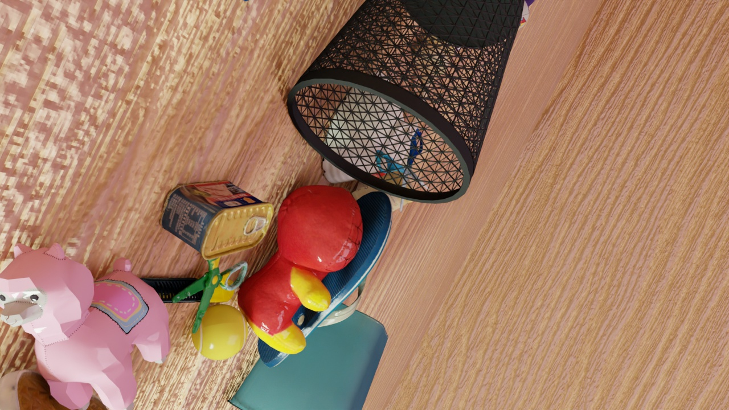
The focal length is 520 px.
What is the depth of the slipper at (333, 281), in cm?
72.1
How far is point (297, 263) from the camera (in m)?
0.620
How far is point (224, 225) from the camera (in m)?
0.491
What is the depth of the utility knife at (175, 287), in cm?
56.0
